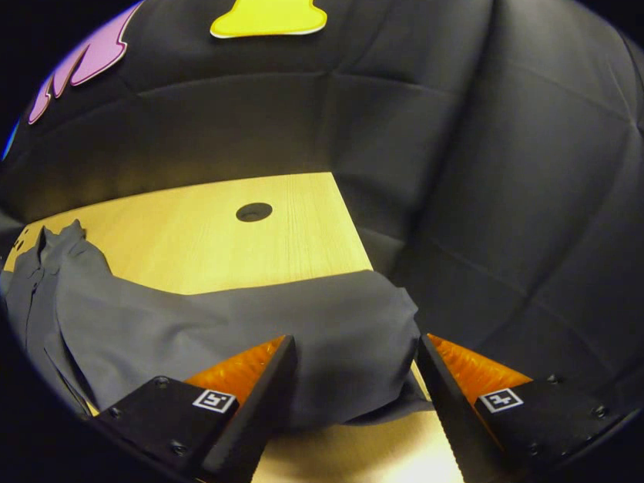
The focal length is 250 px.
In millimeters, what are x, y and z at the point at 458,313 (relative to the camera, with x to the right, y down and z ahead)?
(239, 150, 374)

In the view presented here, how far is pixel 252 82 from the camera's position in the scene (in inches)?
11.40

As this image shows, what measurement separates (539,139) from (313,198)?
343mm

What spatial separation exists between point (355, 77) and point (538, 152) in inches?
11.71

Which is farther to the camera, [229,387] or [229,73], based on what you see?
[229,73]

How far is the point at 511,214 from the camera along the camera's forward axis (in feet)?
0.89

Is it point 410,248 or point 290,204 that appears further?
point 410,248

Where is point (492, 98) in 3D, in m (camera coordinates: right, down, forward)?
(0.241, -0.239, 0.238)

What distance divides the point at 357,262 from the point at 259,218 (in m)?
0.15

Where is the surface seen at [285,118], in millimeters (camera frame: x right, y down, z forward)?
(-66, -226, 356)

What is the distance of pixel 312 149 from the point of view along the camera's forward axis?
1.374 ft

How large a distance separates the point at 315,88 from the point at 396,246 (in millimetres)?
384

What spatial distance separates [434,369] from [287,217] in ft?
0.88

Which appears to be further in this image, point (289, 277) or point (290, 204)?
point (290, 204)

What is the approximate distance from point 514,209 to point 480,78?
24.3 cm

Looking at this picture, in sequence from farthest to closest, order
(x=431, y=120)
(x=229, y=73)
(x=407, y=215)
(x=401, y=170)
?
1. (x=407, y=215)
2. (x=401, y=170)
3. (x=431, y=120)
4. (x=229, y=73)

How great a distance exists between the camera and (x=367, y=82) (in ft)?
1.02

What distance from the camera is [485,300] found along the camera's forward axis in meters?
0.33

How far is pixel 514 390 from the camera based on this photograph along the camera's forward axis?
0.06 meters

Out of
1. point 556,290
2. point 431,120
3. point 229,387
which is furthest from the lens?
point 431,120

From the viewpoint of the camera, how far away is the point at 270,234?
0.964 ft

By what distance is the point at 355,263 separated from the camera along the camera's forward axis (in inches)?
9.65

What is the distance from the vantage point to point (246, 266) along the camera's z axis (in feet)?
0.82
